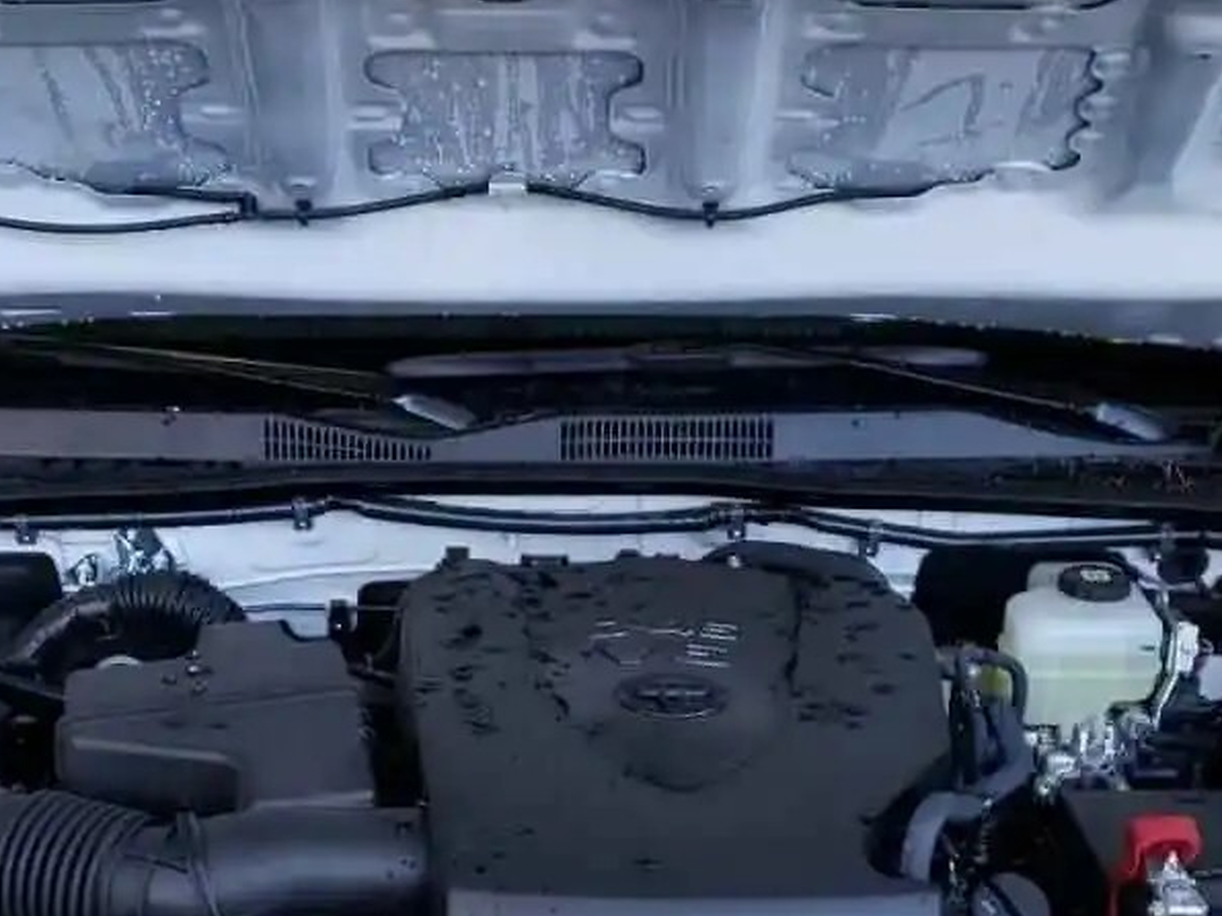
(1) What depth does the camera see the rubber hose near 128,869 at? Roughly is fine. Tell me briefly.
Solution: About 1.6 metres from the camera.
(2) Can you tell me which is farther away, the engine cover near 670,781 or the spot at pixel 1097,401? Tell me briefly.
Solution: The spot at pixel 1097,401 is deeper.
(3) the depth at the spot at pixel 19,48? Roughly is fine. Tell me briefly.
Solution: The depth is 1.8 metres.
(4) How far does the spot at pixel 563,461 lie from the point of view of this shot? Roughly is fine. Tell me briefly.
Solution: It's roughly 2.1 metres from the lens.
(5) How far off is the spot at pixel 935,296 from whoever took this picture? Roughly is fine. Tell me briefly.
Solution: It's roughly 2.0 metres from the lens.
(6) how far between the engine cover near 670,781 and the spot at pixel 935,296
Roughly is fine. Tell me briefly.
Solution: 0.5 metres or so.
